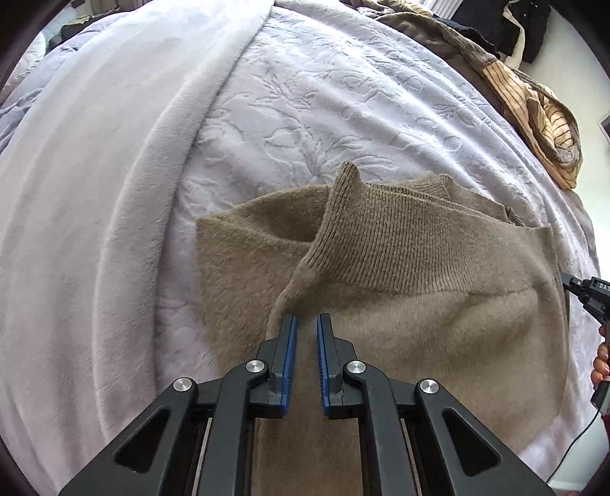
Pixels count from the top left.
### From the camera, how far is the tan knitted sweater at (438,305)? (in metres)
0.14 m.

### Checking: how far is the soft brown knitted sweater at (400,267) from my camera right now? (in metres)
0.15 m.

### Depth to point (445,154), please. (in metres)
0.19 m.

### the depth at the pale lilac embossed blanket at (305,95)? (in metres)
0.18 m.

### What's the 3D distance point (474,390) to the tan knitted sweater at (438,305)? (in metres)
0.09 m.

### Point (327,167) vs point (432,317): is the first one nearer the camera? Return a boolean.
False

